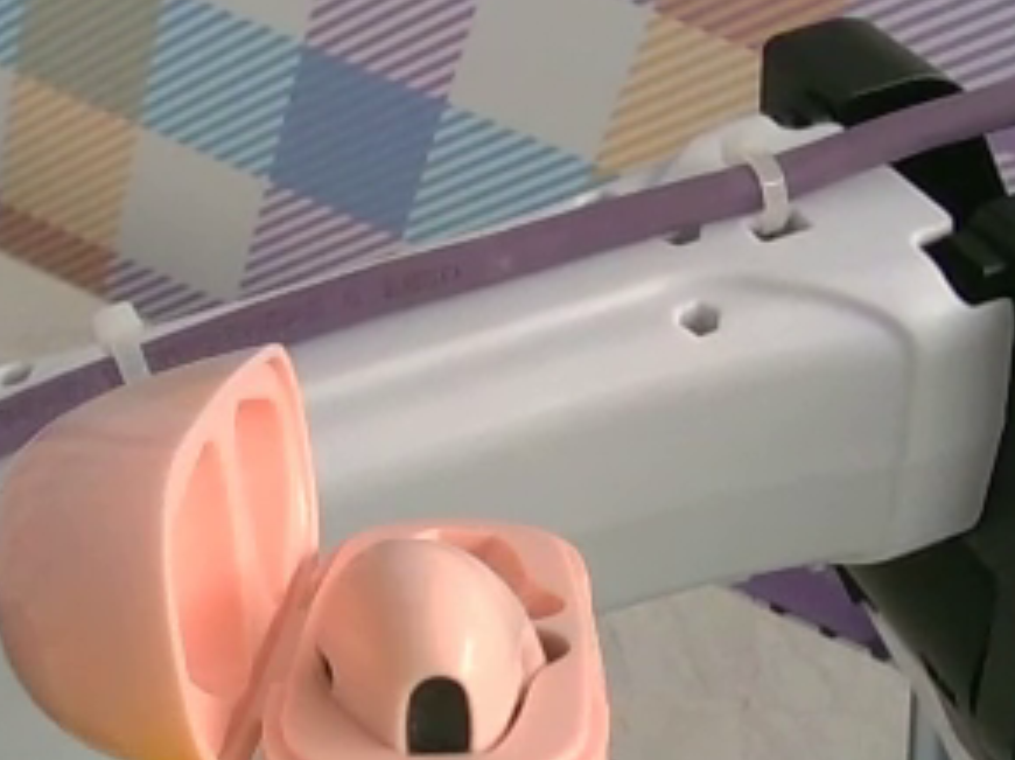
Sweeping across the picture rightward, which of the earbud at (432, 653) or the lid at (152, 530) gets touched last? The earbud
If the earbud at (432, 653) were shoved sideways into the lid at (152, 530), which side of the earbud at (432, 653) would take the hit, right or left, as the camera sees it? Left
